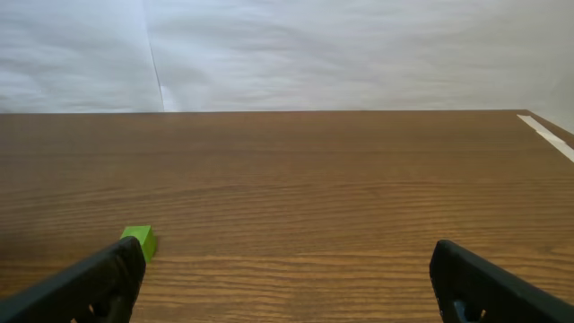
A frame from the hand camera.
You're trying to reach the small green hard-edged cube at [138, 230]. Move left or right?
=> left
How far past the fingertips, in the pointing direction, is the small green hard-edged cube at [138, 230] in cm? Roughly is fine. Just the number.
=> 16
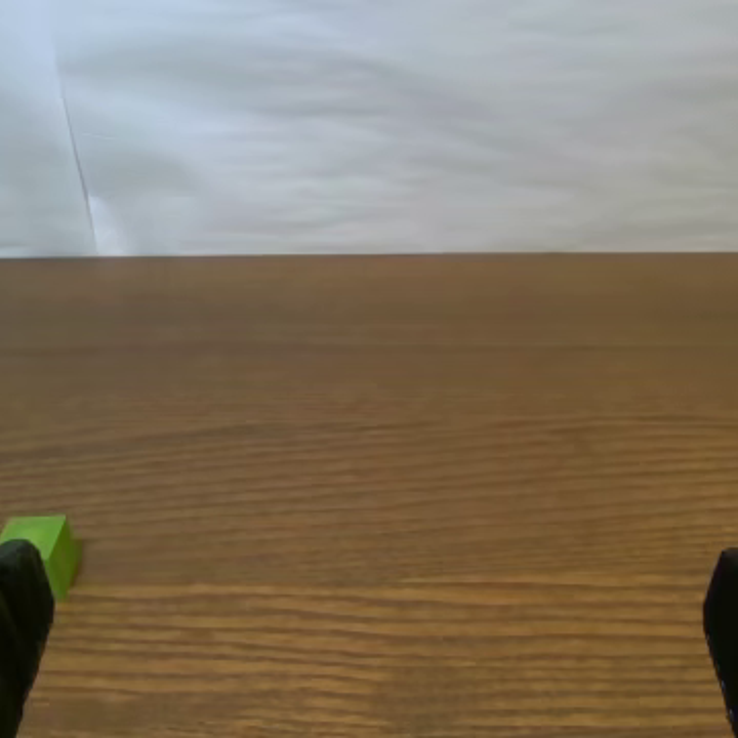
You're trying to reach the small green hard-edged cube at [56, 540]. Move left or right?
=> left
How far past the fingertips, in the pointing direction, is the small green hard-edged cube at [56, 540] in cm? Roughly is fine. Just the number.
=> 15
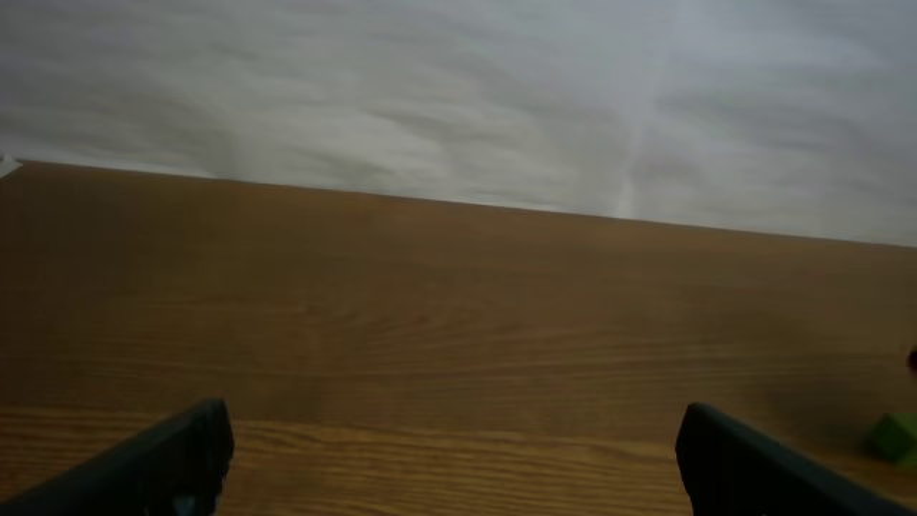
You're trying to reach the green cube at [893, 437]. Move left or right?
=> right
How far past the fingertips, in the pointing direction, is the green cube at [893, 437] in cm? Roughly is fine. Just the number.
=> 19
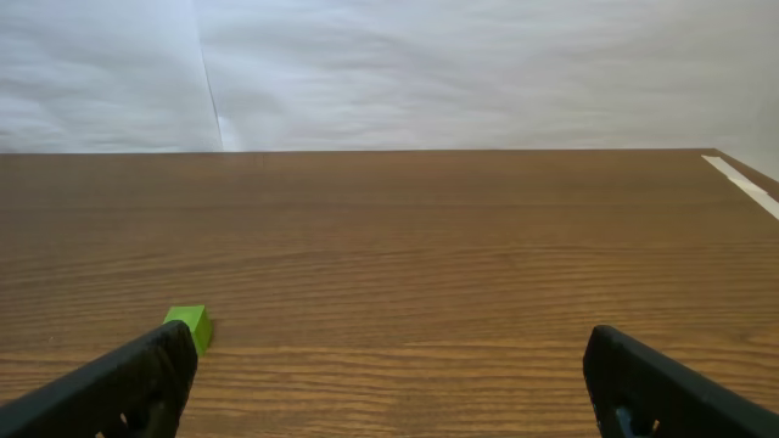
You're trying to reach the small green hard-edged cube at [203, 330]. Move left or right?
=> left
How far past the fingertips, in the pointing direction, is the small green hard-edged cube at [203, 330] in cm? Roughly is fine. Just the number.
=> 15
